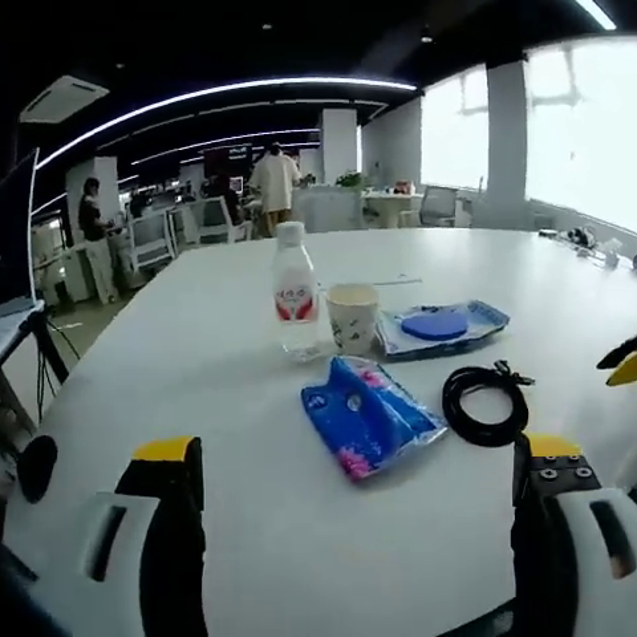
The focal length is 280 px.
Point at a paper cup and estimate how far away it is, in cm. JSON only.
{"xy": [353, 304], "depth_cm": 32.9}
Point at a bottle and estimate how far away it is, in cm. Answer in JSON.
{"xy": [293, 282], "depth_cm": 31.4}
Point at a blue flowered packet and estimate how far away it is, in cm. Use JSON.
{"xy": [368, 421], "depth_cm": 25.5}
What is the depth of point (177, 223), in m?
2.877
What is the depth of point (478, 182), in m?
3.060
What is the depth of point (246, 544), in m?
0.149
